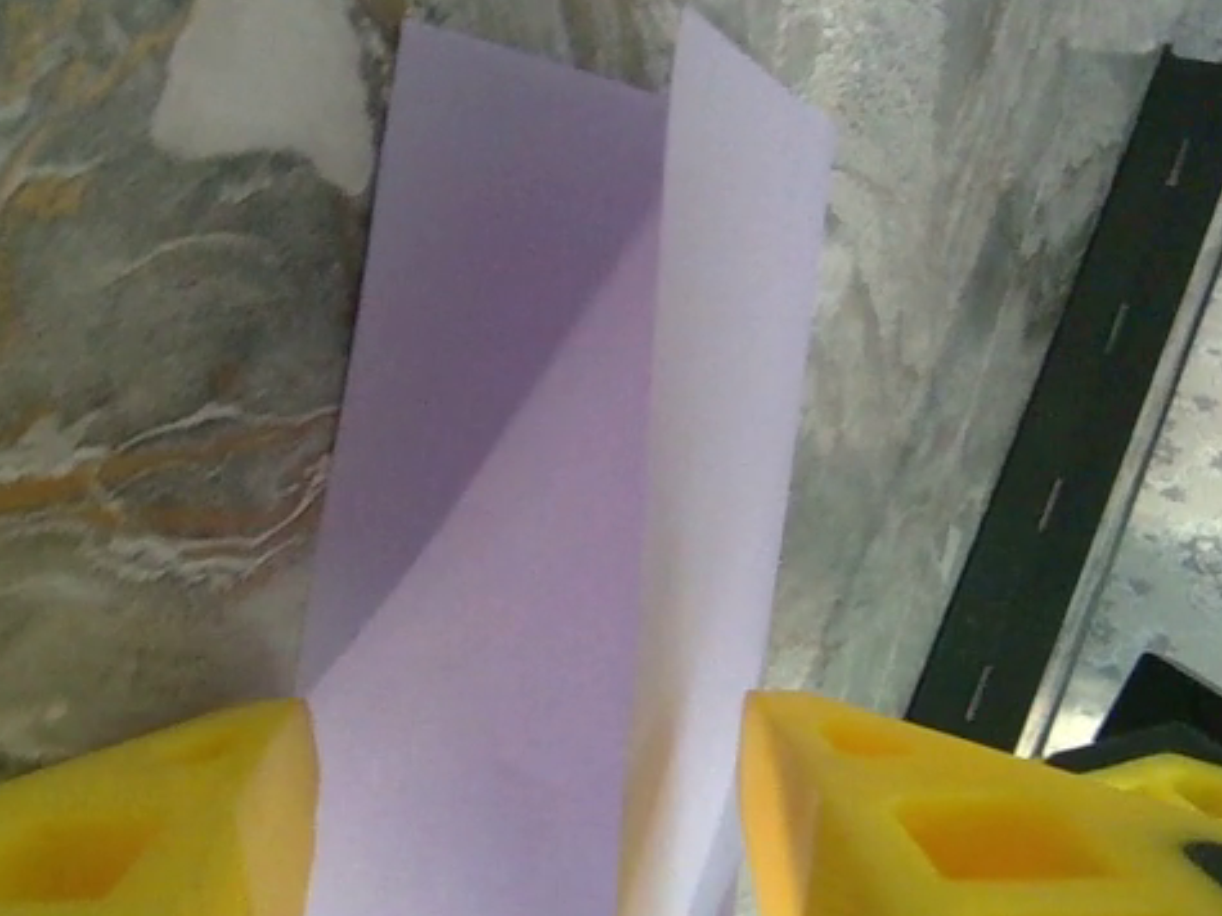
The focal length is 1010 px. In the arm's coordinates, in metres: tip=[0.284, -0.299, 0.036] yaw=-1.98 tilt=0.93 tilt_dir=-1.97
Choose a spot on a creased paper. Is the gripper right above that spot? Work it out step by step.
Creased paper: at (533, 526)
Spot straight below the gripper: (520, 749)
Offset right in the image ≈ 0.007 m
Offset up in the image ≈ 0.019 m
Image right, in the arm's axes = (cos(yaw), sin(yaw)) = (cos(-1.98), sin(-1.98)) = (-0.398, -0.917)
Image up, in the arm's axes = (-sin(yaw), cos(yaw)) = (0.917, -0.398)
Move = offset right * image right + offset up * image up = 0.007 * (-0.398, -0.917) + 0.019 * (0.917, -0.398) = (0.015, -0.014) m
Goal = tip + move = (0.284, -0.299) + (0.015, -0.014) = (0.299, -0.313) m
Length of the move = sqrt(0.015^2 + (-0.014)^2) = 0.021 m
Lined up (within 0.02 m)? 0.021 >= 0.02, so no
